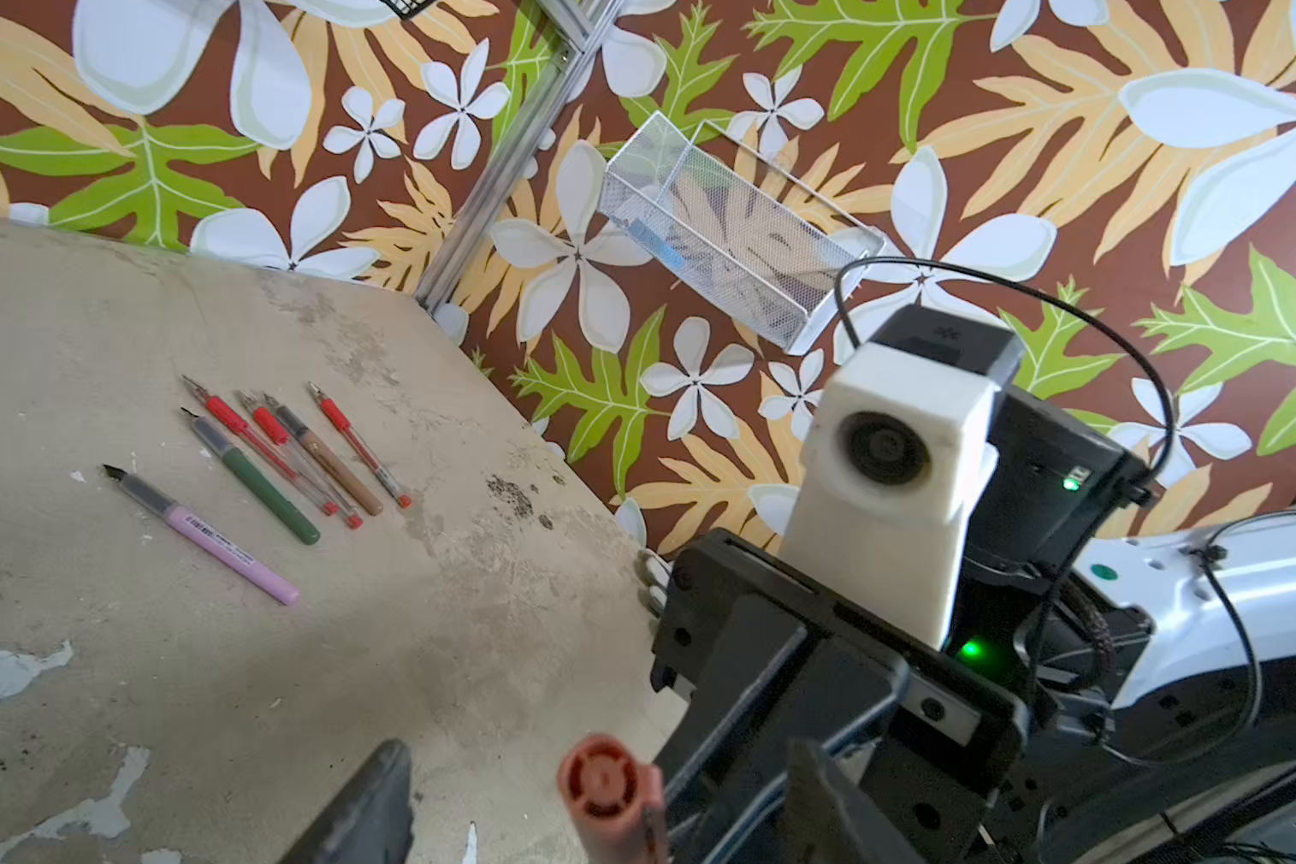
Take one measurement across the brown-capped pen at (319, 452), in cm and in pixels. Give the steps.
Actual size ~ 12.2 cm
Opposite edges: (264, 397), (379, 512)
Apparent size = sqrt((379 - 264)**2 + (512 - 397)**2) = 163 px
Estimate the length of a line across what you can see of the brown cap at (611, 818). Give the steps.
Actual size ~ 1.3 cm
Opposite edges: (578, 833), (664, 797)
Apparent size = sqrt((664 - 578)**2 + (833 - 797)**2) = 93 px
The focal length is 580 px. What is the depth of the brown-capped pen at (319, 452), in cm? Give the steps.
Depth = focal length * actual size / apparent size = 580 * 12.2 / 163 = 43.4 cm
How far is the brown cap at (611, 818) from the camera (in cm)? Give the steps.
Depth = focal length * actual size / apparent size = 580 * 1.3 / 93 = 8.1 cm
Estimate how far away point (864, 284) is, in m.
0.64
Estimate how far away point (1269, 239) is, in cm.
50.5
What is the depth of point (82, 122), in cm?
43.5
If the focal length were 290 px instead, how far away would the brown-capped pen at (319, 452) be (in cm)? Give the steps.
Depth = focal length * actual size / apparent size = 290 * 12.2 / 163 = 21.7 cm
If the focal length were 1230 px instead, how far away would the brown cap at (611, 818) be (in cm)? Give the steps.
Depth = focal length * actual size / apparent size = 1230 * 1.3 / 93 = 17.2 cm
